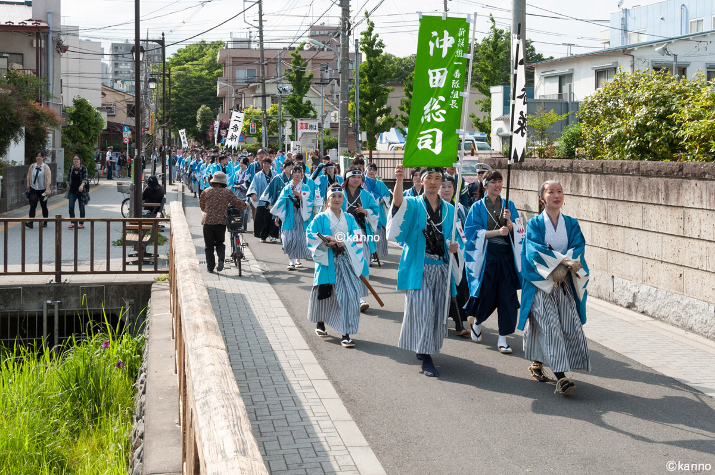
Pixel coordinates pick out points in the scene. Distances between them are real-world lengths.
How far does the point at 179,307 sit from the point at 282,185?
9.47 m

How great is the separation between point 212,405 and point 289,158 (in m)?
15.4

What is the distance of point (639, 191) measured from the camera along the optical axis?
30.6 ft

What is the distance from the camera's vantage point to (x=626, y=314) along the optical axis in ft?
30.9

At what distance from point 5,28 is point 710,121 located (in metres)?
29.2

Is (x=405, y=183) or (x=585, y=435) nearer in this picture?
(x=585, y=435)

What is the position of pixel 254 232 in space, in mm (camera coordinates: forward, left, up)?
(17234, 2451, 128)

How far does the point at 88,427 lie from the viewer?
7352 mm

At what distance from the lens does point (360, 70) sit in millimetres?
46031

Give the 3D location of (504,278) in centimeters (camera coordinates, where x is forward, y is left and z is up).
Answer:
(767, -156, -44)

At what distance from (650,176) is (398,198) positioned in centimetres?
401

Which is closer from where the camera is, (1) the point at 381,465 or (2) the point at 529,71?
(1) the point at 381,465

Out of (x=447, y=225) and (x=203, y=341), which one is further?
(x=447, y=225)

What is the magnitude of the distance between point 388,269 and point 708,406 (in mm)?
7450

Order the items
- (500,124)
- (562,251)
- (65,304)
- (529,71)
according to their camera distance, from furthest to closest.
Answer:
(529,71), (500,124), (65,304), (562,251)

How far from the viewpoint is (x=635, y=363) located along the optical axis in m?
7.25

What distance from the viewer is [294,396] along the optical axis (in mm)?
6117

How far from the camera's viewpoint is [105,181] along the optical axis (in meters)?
42.7

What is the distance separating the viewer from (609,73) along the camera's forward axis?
33688 millimetres

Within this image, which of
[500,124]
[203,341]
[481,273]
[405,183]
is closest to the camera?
[203,341]

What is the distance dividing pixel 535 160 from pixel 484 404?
22.8ft

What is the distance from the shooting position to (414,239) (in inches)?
273

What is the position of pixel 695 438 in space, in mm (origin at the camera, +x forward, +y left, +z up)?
(5254, -2454, -1464)
